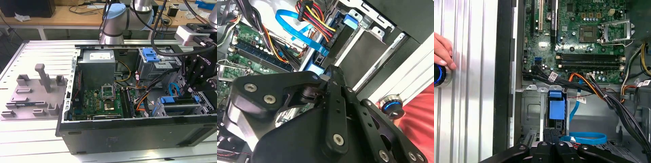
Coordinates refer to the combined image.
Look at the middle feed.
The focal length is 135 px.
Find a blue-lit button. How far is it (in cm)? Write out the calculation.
Position in the image: (391, 105)
Endpoints: (389, 95), (393, 119)
Apparent size = sqrt((393 - 389)^2 + (119 - 95)^2) = 24 px
Physical size ≈ 7.7 cm
Distance = focal length * physical size / apparent size = 135 * 7.7 / 24 = 43.3 cm
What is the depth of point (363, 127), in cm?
8.3
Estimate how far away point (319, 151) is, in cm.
6.3
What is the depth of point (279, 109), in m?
0.073
